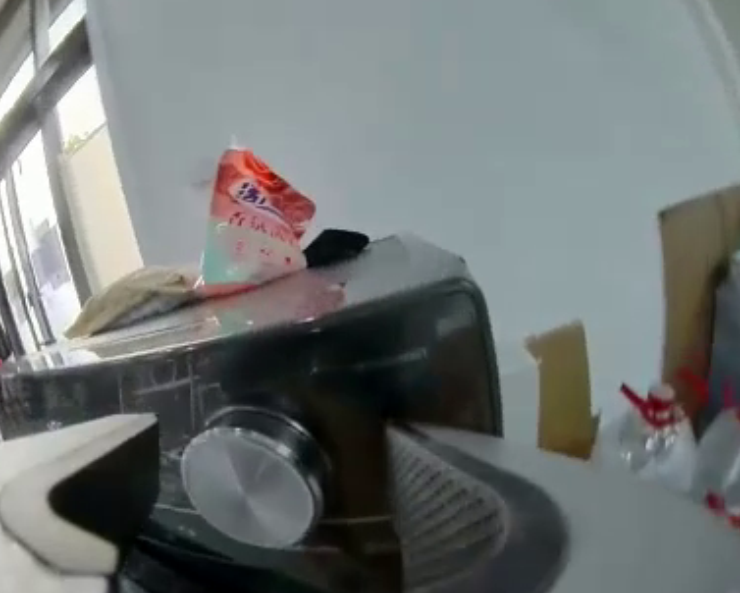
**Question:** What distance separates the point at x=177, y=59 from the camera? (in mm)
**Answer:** The depth is 717mm.

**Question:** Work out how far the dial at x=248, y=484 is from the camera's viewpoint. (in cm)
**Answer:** Roughly 10.3cm from the viewpoint.

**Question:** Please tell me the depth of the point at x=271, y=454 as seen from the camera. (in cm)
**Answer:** Depth: 10.4cm.

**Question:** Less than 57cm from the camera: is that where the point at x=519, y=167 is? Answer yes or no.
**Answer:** No.

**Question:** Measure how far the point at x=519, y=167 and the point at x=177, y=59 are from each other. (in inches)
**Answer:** Roughly 45.8in in a straight line.

